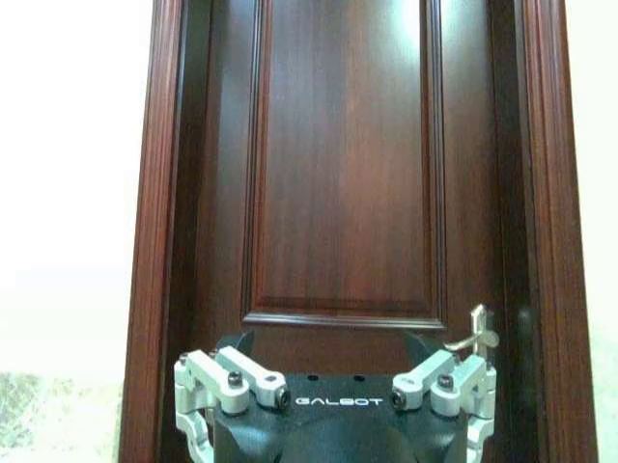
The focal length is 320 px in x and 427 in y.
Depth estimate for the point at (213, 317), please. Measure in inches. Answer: 28.4 in
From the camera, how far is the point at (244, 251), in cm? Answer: 73.2 cm
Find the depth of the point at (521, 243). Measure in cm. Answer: 59.3 cm
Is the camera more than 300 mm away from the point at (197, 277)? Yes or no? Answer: Yes
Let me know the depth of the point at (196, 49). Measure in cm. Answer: 74.2 cm
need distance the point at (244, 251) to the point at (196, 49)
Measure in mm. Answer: 378 mm
